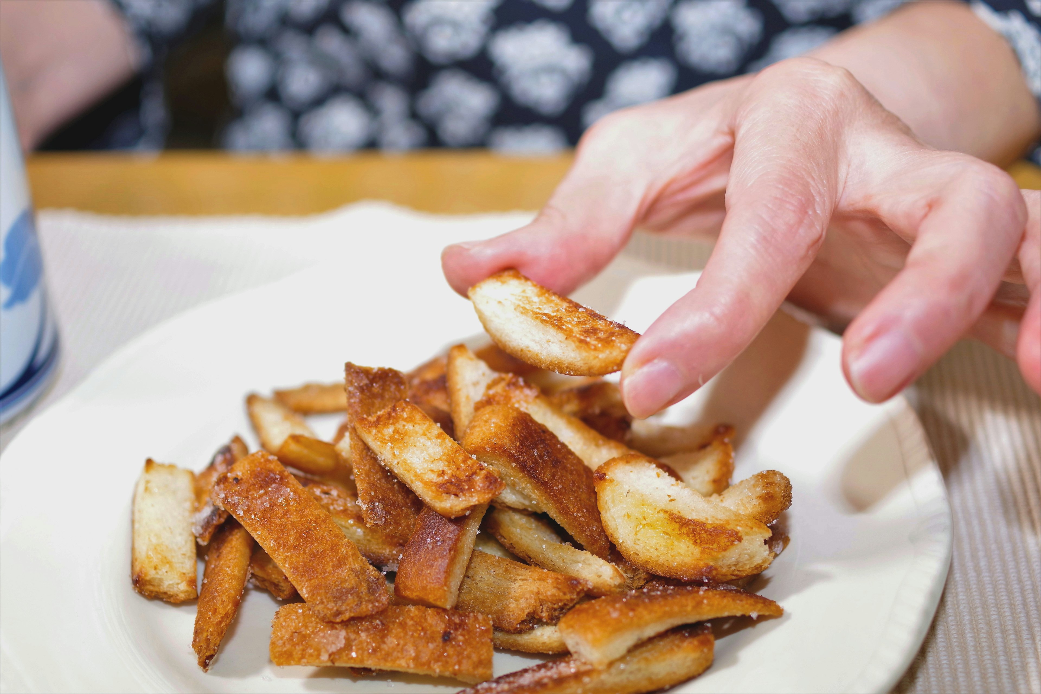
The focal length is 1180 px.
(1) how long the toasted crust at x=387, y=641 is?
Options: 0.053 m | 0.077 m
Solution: 0.053 m
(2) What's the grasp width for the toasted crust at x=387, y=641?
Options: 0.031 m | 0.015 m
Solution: 0.015 m
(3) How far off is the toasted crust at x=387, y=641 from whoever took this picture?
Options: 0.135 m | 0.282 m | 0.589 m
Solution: 0.282 m
